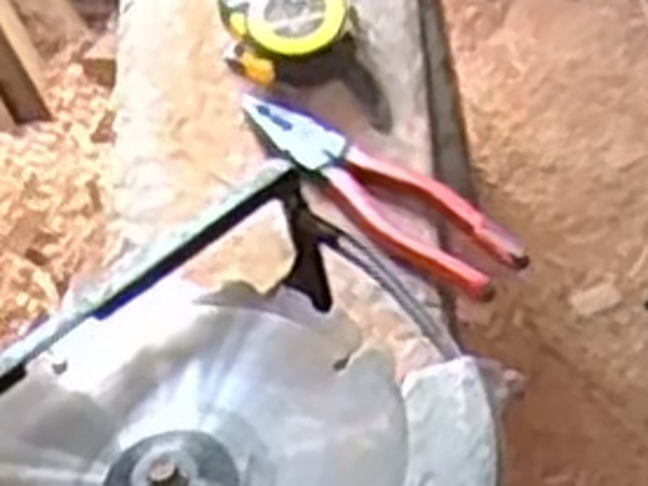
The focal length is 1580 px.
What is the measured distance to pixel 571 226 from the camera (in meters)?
1.55

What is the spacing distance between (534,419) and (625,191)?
28.4 cm

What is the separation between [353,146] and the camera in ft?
2.83

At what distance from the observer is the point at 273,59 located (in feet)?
2.97

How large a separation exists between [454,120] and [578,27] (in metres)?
0.32

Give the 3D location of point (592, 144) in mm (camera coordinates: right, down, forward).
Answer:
(277, -102, 1619)

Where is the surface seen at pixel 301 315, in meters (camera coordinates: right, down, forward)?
(-0.008, 0.026, 0.573)

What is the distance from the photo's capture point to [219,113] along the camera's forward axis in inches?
35.95

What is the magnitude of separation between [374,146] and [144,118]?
138 mm

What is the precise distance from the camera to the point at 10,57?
1566 mm

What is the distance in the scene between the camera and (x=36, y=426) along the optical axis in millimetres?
554

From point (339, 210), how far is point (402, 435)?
336 mm

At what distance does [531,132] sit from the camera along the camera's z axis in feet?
5.34

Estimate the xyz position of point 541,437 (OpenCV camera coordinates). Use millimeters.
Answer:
(195, 176, 1414)

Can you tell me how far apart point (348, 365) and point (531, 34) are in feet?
4.01

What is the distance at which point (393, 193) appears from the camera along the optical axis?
2.777 ft

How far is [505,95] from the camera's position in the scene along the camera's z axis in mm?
1672

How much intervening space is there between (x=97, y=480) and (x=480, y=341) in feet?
3.14
